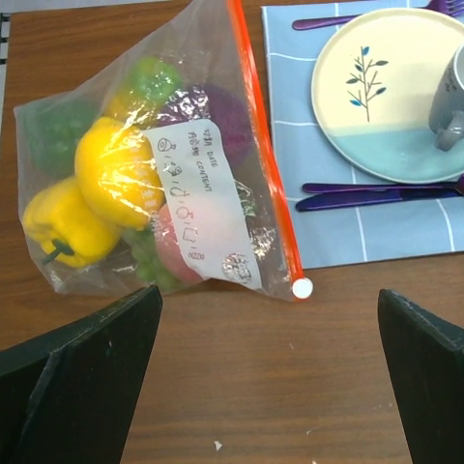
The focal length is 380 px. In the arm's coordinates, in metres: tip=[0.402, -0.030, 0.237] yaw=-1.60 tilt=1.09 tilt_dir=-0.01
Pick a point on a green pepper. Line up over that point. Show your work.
Green pepper: pixel (55, 123)
Going straight down, the gripper lands at: (283, 317)
Gap right in the image ≈ -0.186 m
Gap up in the image ≈ 0.152 m
Image right, in the arm's axes = (cos(yaw), sin(yaw)) = (cos(-1.60), sin(-1.60)) = (-0.029, -1.000)
Image up, in the arm's axes = (-sin(yaw), cos(yaw)) = (1.000, -0.029)
Move = gap right × image right + gap up × image up = -0.186 × (-0.029, -1.000) + 0.152 × (1.000, -0.029) = (0.157, 0.182) m
Goal = tip + move = (0.402, -0.030) + (0.157, 0.182) = (0.559, 0.152) m
Length of the move = √(0.157² + 0.182²) = 0.240 m
Already lined up (within 0.02 m)? 0.240 ≥ 0.02, so no
